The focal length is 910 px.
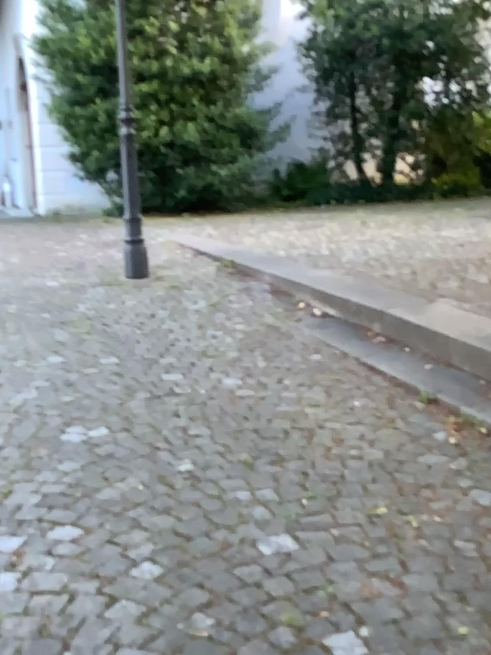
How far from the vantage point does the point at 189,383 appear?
168 inches

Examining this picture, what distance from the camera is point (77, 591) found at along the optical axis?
2404mm

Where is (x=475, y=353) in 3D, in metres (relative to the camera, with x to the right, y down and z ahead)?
(1.05, 0.12, 4.17)

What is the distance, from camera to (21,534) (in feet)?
8.96

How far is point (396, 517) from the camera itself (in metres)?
2.84

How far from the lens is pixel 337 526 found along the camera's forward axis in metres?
2.78

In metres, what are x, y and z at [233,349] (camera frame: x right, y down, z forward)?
(-0.07, 0.12, 4.92)

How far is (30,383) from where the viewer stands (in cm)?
431

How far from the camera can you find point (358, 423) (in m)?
3.73

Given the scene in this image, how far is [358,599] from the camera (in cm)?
236

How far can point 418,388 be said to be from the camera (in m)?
4.18

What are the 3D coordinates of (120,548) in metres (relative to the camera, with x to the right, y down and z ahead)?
(-0.36, 0.64, 2.64)
